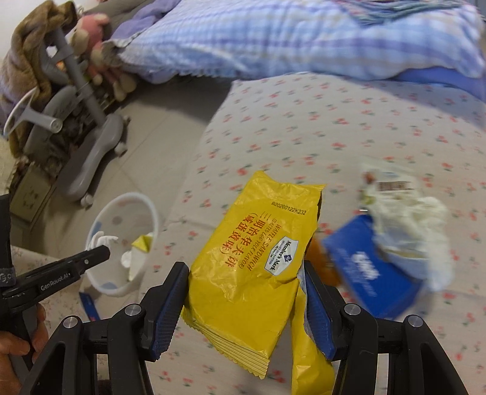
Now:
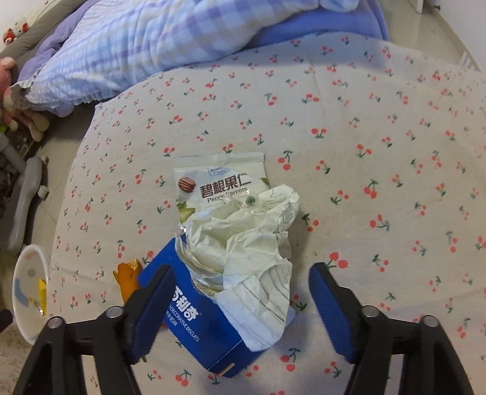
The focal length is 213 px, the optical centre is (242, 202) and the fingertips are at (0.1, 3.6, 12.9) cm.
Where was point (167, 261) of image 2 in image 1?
[353, 231]
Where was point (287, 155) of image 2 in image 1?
[429, 177]
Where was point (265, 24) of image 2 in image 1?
[413, 66]
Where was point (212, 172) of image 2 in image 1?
[386, 174]
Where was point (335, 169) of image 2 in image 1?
[456, 195]
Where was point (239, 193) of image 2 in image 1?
[406, 194]
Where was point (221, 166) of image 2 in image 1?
[390, 172]
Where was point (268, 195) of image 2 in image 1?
[425, 200]
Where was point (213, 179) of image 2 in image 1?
[387, 179]
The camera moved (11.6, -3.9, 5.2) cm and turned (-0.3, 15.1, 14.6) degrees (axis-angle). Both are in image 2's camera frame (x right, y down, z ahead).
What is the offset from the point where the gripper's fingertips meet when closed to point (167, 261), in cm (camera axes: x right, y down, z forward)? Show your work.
Same point in image 1: (353, 231)
Lens distortion: too large to triangulate
Depth ≈ 14.5 cm
Right of the camera ≈ -5.5 cm
Down from the camera ≈ 4.3 cm
Offset = (right, down, depth) − fingertips = (-5.5, 4.3, 14.5) − (0.1, 3.6, 12.9) = (-5.6, 0.7, 1.6) cm
Between the fingers? no
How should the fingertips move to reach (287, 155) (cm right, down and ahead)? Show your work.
Same point in image 1: (429, 177)
Lens distortion: too large to triangulate
Depth ≈ 17.6 cm
Right of the camera = (x − centre x) × depth ÷ focal length = (287 − 242) × 17.6 ÷ 213 = 3.7 cm
Down from the camera = (y − centre y) × depth ÷ focal length = (155 − 202) × 17.6 ÷ 213 = -3.9 cm
Offset = (right, down, depth) − fingertips = (3.7, -3.9, 17.6) − (0.1, 3.6, 12.9) = (3.6, -7.5, 4.7) cm
Between the fingers? no
